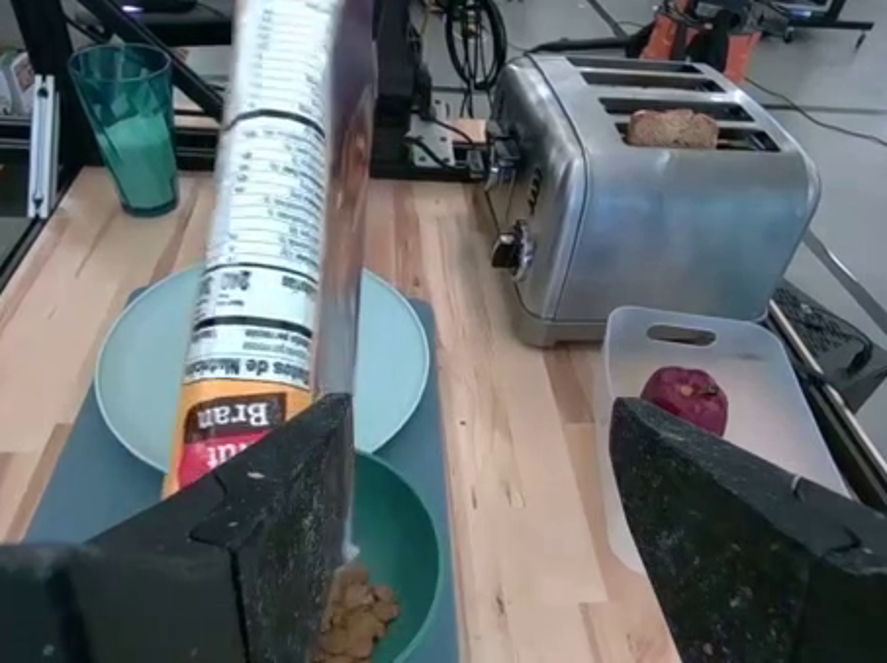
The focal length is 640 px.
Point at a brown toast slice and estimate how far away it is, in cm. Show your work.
Position in the image: (676, 130)
Edge pixels: (629, 128), (717, 128)
Size in pixels = 717 - 629 = 88 px
Real size ≈ 7.7 cm
Distance = focal length × real size / size in pixels = 640 × 7.7 / 88 = 56.0 cm
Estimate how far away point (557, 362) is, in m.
0.589
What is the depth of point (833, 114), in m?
3.537
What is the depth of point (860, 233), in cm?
270.3
